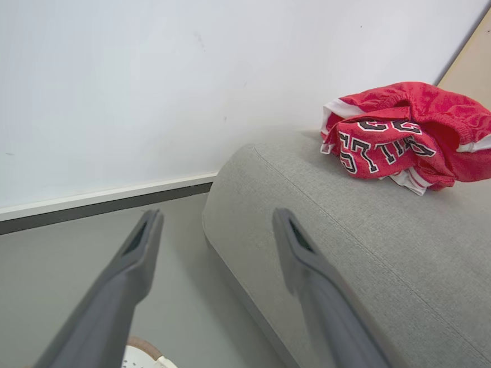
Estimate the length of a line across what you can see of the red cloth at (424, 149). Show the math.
True size: about 16.2 cm
Opposite edges: (414, 190), (441, 89)
Size in pixels = sqrt((441 - 414)^2 + (190 - 89)^2) = 105 px
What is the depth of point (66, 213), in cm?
64.7
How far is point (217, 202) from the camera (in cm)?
54.4
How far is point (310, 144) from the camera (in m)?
0.50
